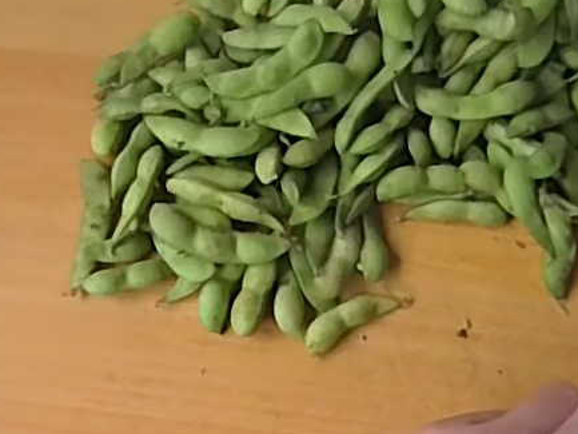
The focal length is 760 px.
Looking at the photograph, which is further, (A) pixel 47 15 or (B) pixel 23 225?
(A) pixel 47 15

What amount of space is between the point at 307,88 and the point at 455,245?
0.09m

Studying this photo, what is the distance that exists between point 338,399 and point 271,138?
3.99 inches

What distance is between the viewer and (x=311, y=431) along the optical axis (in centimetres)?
27.4

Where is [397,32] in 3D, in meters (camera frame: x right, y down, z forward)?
(0.040, -0.068, 0.284)

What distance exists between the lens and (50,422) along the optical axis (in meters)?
0.27

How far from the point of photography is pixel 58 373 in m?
0.28

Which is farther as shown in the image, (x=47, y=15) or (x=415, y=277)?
(x=47, y=15)

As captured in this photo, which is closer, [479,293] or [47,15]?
[479,293]

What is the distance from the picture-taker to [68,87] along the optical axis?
12.53 inches

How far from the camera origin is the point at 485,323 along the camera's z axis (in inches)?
11.40

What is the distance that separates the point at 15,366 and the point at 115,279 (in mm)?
50

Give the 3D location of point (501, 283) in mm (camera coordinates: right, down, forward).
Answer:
(82, 26, 295)

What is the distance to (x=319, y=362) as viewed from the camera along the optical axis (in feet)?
0.93

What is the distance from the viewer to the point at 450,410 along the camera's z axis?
0.912 ft

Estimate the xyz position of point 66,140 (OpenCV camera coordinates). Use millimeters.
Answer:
(-92, -31, 310)

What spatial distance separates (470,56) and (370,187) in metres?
0.06

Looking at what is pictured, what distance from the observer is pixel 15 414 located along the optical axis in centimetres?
27.4

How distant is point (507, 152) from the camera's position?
298mm

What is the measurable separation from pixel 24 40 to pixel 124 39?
0.04 meters
